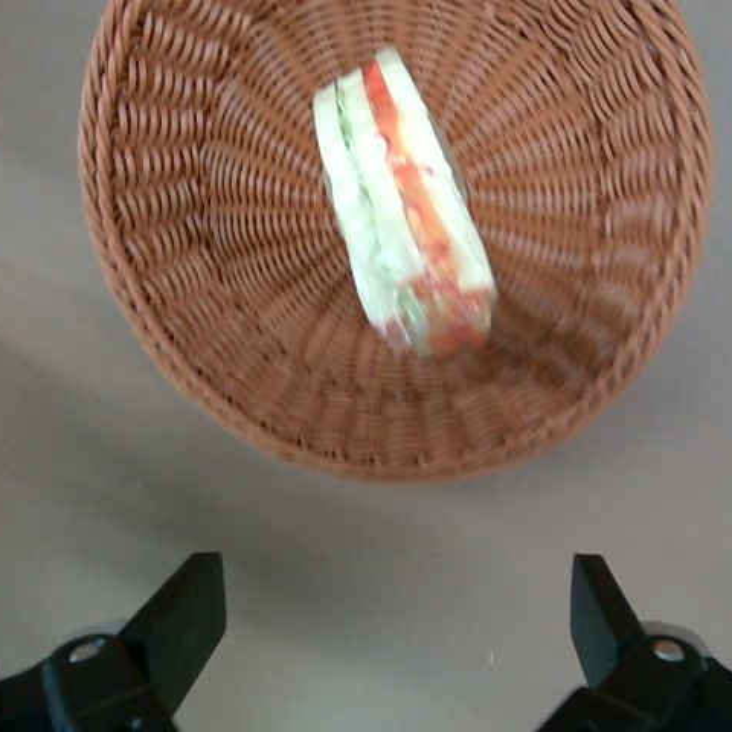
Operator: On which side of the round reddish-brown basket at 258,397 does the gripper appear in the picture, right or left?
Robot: right
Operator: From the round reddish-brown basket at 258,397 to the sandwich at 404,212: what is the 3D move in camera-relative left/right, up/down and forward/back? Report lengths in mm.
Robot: right: 87, up: 73, back: 102
